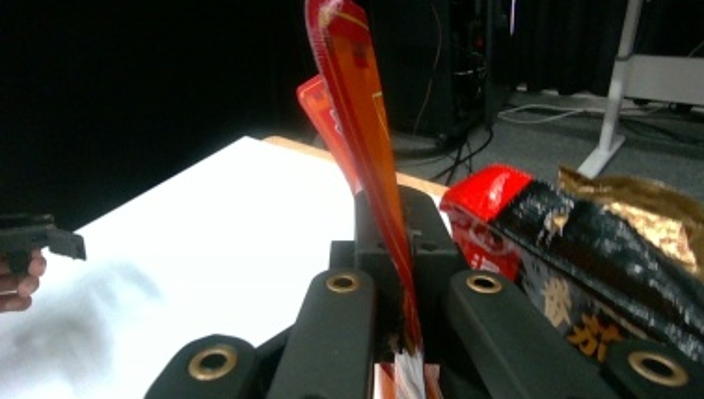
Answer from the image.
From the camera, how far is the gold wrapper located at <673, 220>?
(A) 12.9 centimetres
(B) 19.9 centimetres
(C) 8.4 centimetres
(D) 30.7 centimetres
B
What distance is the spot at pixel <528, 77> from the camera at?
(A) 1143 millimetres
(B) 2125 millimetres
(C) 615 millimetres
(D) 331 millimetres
B
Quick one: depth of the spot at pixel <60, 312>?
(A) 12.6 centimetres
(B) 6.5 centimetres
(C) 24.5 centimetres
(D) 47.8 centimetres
D
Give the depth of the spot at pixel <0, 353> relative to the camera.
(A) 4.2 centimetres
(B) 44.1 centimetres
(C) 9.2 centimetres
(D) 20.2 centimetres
B
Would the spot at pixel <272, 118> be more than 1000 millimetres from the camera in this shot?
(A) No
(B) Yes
B
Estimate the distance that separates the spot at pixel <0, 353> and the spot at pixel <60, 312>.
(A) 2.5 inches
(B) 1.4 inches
A
